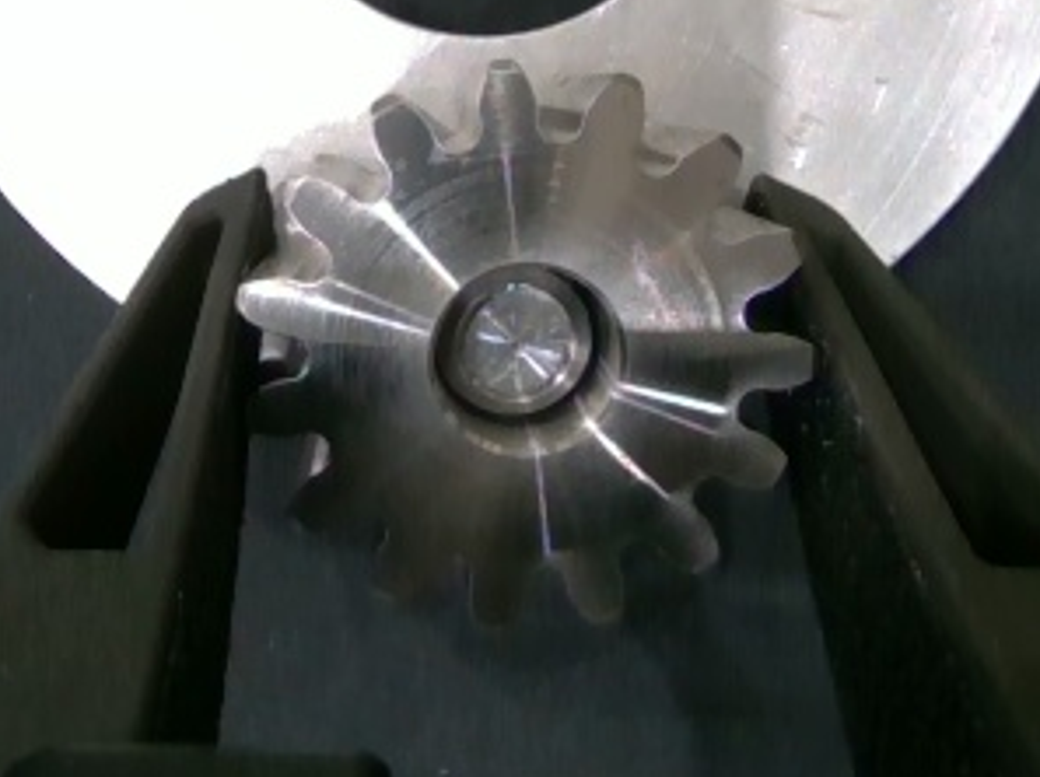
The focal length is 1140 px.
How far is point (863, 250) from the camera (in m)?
0.106
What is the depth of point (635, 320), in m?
0.097
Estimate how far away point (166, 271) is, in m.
0.100
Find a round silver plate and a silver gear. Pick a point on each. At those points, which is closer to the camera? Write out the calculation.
Round silver plate: at (148, 54), depth ≈ 12.5 cm
Silver gear: at (498, 292), depth ≈ 9.8 cm
Compare the depths: 9.8 < 12.5
Answer: silver gear
